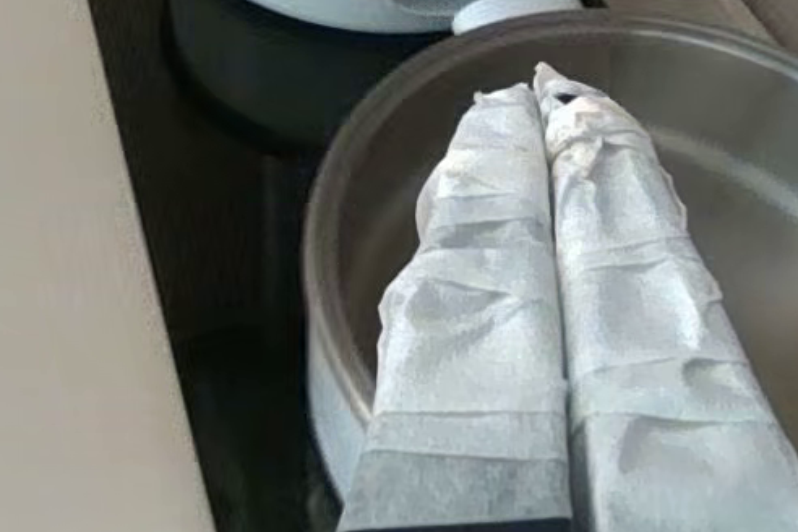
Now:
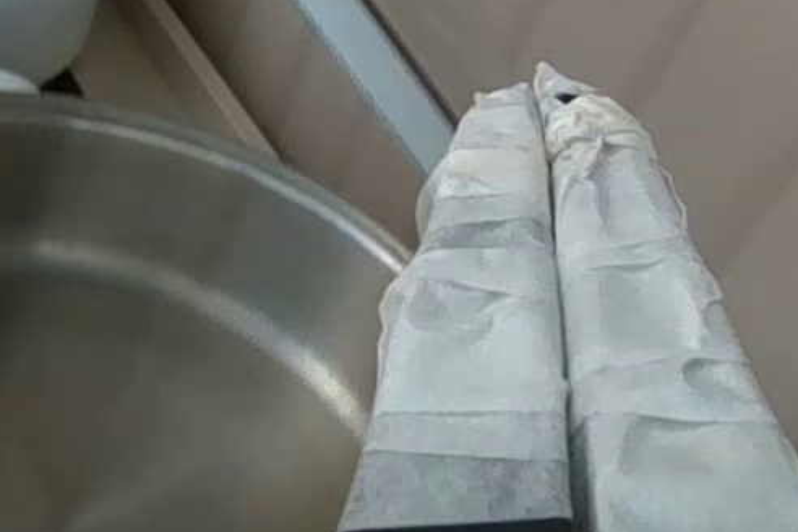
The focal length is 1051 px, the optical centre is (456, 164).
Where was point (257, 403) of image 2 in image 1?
[779, 260]
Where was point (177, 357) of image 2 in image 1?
[702, 215]
